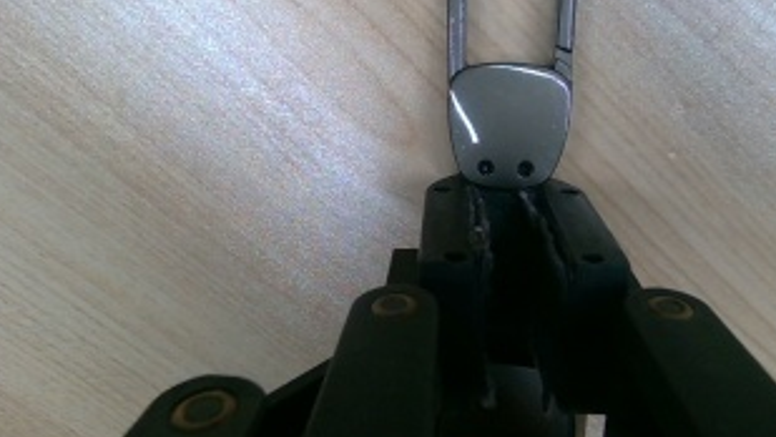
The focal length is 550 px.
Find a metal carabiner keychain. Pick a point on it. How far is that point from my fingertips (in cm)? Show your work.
Where the fingertips would meet: at (499, 235), depth ≈ 11.2 cm
Metal carabiner keychain: at (511, 96), depth ≈ 8.1 cm
Ahead = object depth - fingertip depth = 8.1 - 11.2 = -3.1 cm
Right of the fingertips ≈ -0.1 cm
Down from the fingertips ≈ -2.2 cm
Distance = √(ahead² + right² + down²) = √((-3.1)² + (-0.1)² + (-2.2)²) = 3.8 cm
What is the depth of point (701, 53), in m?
0.097
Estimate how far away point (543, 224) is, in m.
0.082
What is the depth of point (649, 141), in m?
0.102
